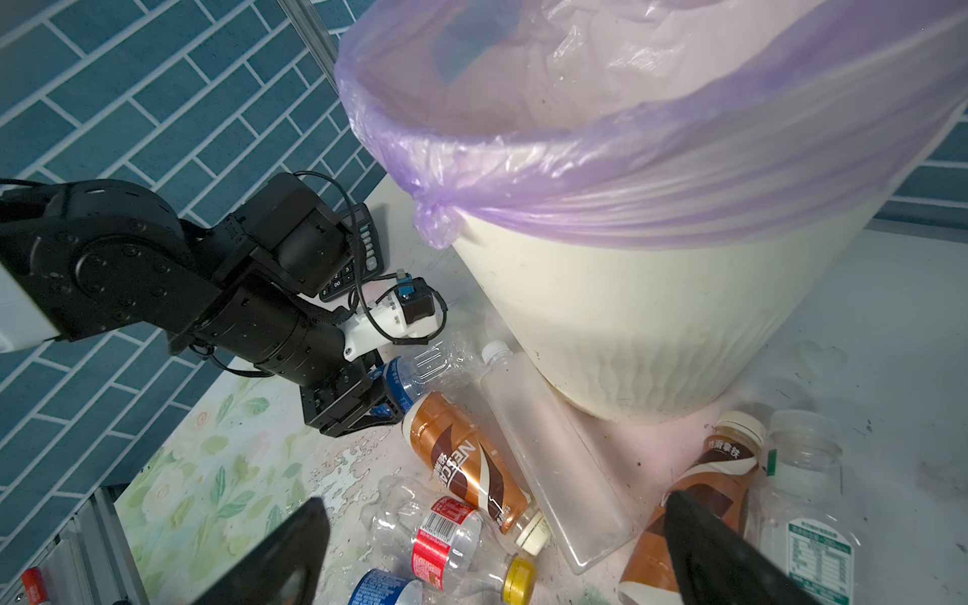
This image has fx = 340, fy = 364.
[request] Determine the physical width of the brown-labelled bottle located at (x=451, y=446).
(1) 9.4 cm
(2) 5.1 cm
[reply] (2)
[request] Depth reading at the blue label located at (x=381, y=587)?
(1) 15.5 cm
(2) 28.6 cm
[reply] (2)
